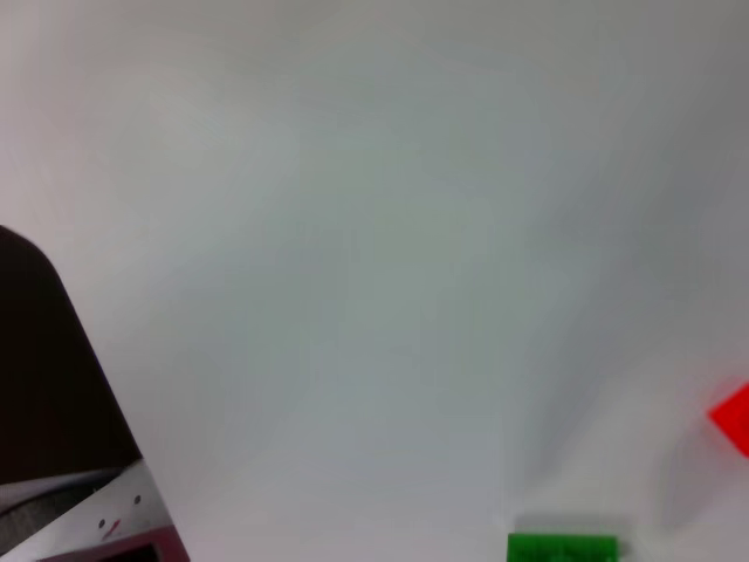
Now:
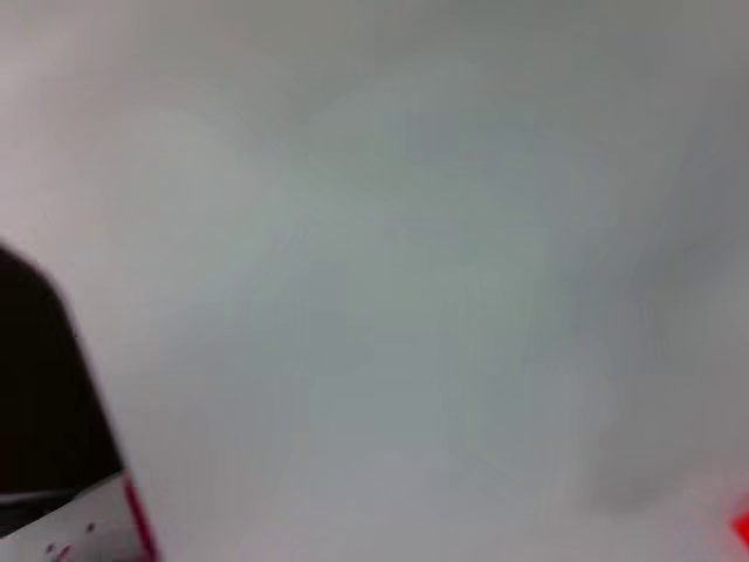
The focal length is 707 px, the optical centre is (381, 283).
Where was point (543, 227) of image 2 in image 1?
[503, 143]
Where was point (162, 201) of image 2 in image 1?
[133, 164]
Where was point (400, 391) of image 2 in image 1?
[378, 322]
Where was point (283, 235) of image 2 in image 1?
[252, 183]
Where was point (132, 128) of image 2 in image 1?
[97, 95]
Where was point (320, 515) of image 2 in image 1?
[313, 448]
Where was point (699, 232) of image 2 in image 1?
[657, 128]
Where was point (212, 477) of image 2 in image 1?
[209, 423]
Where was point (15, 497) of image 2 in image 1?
[66, 478]
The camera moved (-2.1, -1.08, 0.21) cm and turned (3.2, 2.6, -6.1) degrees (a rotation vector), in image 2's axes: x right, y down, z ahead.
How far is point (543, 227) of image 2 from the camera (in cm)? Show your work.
In image 1: (503, 143)
Lens distortion: small
Corrected for the turn = (503, 143) rotated by (-3.2, -2.6, 6.1) degrees = (481, 196)
Disparity in x = 481 - 543 = -62 px
Pixels from centre = 481 - 381 = 100 px
Depth = (focal length * move right - pixels from centre * move ahead) / disparity = (707 * (-2.1) - 100 * 0.21) / (-62) = (-1484.7 - 21) / (-62) = -1505.7 / (-62) = 24.3 cm
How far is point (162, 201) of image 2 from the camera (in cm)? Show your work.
In image 1: (133, 164)
Lens distortion: small
Corrected for the turn = (133, 164) rotated by (-3.2, -2.6, 6.1) degrees = (111, 175)
Disparity in x = 111 - 162 = -51 px
Pixels from centre = 111 - 381 = -270 px
Depth = (focal length * move right - pixels from centre * move ahead) / disparity = (707 * (-2.1) - (-270) * 0.21) / (-51) = (-1484.7 - (-56.7)) / (-51) = -1428 / (-51) = 28.0 cm
